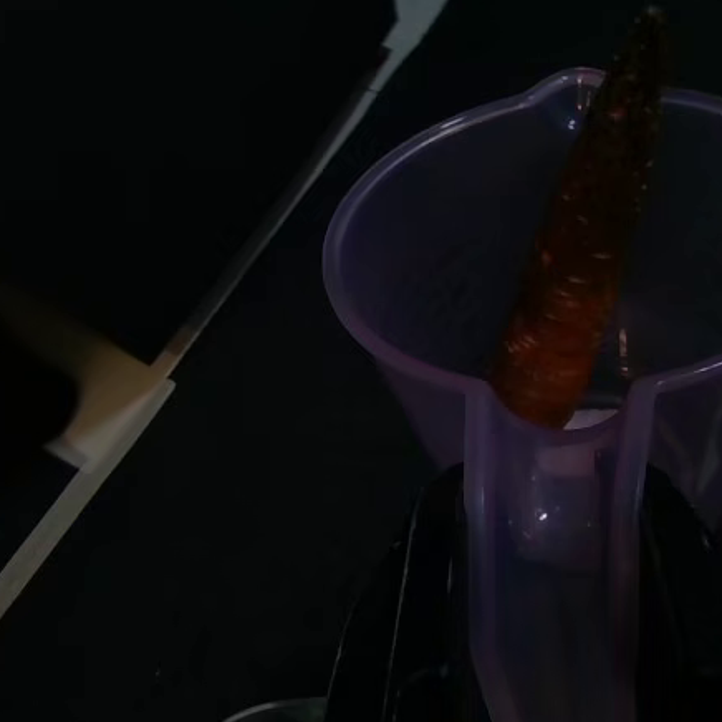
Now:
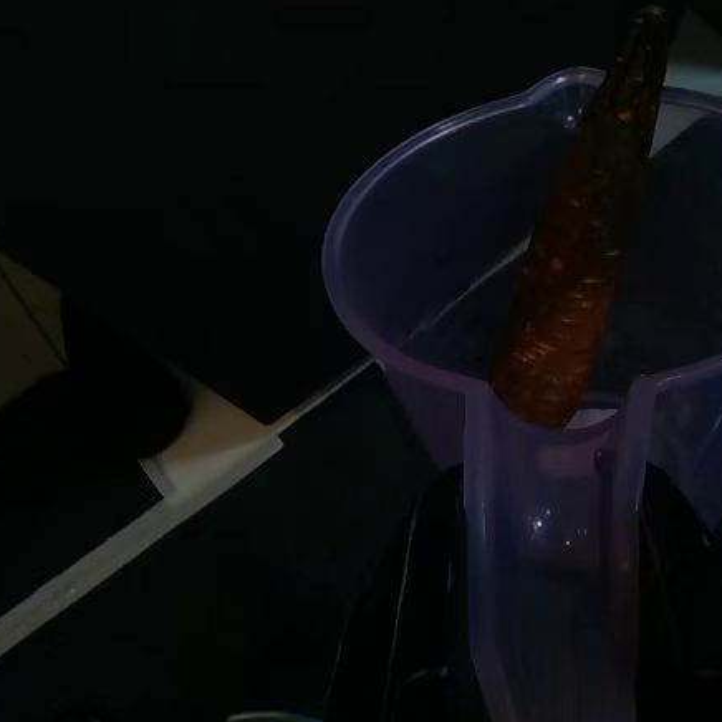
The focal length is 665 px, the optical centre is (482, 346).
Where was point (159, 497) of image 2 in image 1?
[75, 470]
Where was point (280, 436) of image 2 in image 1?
[171, 377]
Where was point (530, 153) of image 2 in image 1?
moved
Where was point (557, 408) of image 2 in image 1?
moved
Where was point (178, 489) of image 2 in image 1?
[89, 457]
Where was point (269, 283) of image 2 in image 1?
[79, 176]
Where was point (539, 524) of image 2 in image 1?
moved
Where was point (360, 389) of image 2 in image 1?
[230, 314]
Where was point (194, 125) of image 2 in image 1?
out of view
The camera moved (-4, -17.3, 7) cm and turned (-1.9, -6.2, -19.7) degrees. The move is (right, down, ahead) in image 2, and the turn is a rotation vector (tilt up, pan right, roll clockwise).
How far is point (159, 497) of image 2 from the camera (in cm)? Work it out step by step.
In image 1: (75, 470)
Lens distortion: small
Corrected for the turn = (75, 470) rotated by (1.9, 6.2, 19.7) degrees = (155, 318)
Parallax in y = 318 - 497 = -179 px
Pixels from centre = 318 - 346 = -28 px
Depth = (focal length · move down - pixels from centre · move ahead) / parallax = (665 · (-17.3) - (-28) · 7) / (-179) = (-11504.5 - (-196)) / (-179) = -11308.5 / (-179) = 63.2 cm
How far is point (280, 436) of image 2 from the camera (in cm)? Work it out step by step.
In image 1: (171, 377)
Lens distortion: small
Corrected for the turn = (171, 377) rotated by (1.9, 6.2, 19.7) degrees = (264, 264)
Parallax in y = 264 - 436 = -172 px
Pixels from centre = 264 - 346 = -82 px
Depth = (focal length · move down - pixels from centre · move ahead) / parallax = (665 · (-17.3) - (-82) · 7) / (-172) = (-11504.5 - (-574)) / (-172) = -10930.5 / (-172) = 63.5 cm
